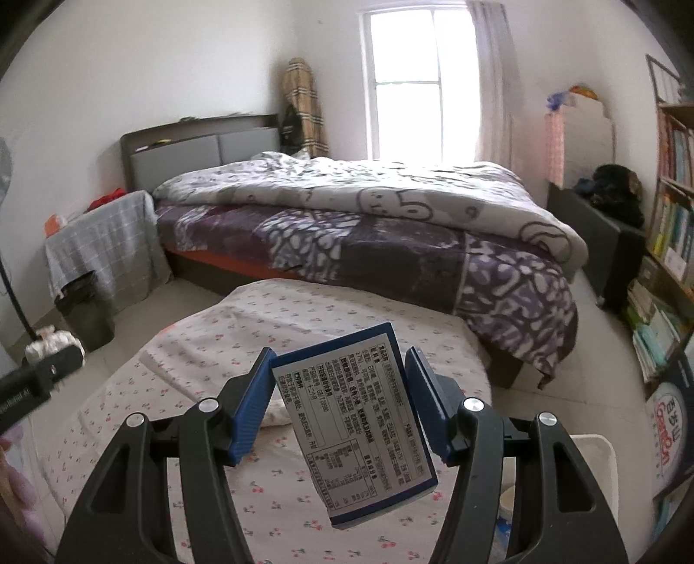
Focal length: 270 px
Is the separation between the spot at pixel (325, 472) and the camera under 0.21m? Return a boolean.
=> True
Tell me how far into the scene the spot at pixel (269, 135) sits, measured from the camera. (in metres) A rough figure will do.
=> 2.06
Please report the distance between the lens and the spot at pixel (499, 112). (in metres) A rough figure will do.
=> 1.57
What distance is there between the spot at pixel (520, 306) and the spot at pixel (325, 472)? (in metres) A rough figure will do.
=> 0.48
Please report the distance between the lens and the spot at pixel (520, 306). (in metres) A rough figure will do.
=> 0.42
What is the distance between the camera and the spot at pixel (283, 364)? (in metres) A rough figure will do.
=> 0.10
